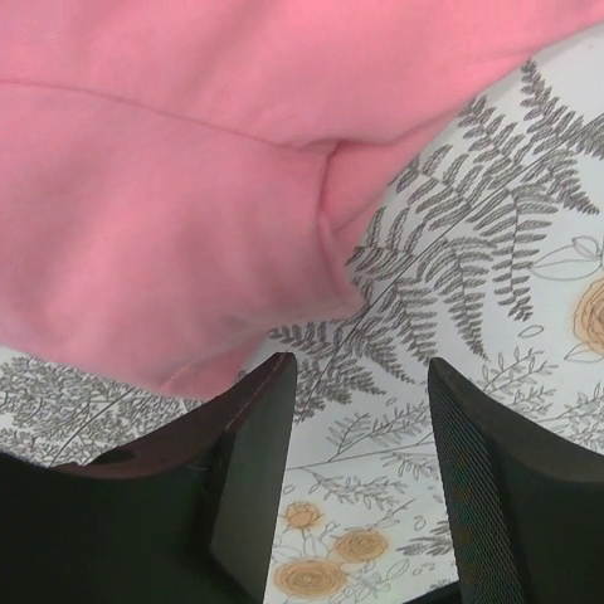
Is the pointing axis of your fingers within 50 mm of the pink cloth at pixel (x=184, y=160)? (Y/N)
N
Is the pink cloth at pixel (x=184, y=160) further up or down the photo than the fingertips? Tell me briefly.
The pink cloth at pixel (x=184, y=160) is further up in the photo.
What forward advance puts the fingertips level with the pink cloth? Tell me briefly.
Close to 21 mm.
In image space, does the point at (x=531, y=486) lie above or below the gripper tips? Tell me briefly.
The point at (x=531, y=486) appears below the gripper tips in the 2D image.
